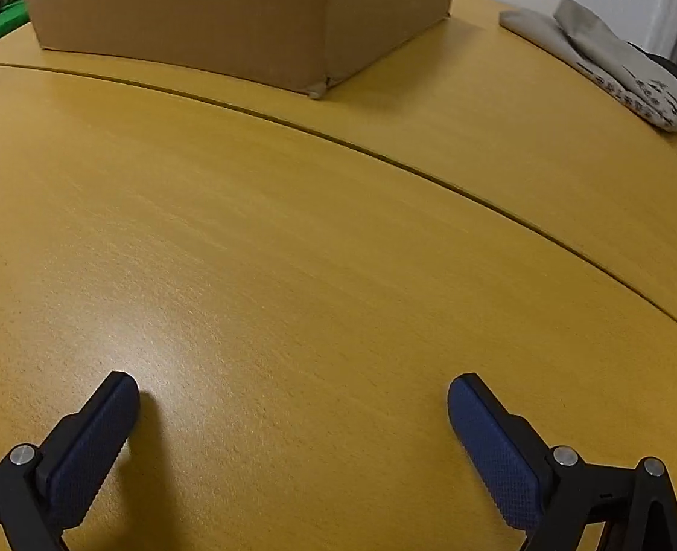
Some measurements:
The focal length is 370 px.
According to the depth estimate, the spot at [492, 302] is 0.129 metres from the camera.
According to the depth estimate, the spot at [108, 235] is 0.131 metres from the camera.
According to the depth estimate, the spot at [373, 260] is 0.136 metres from the camera.
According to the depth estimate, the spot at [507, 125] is 0.211 metres from the camera.
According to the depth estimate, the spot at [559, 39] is 0.364 metres from the camera.
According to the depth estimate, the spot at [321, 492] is 0.088 metres from the camera.
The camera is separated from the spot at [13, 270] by 0.115 metres.
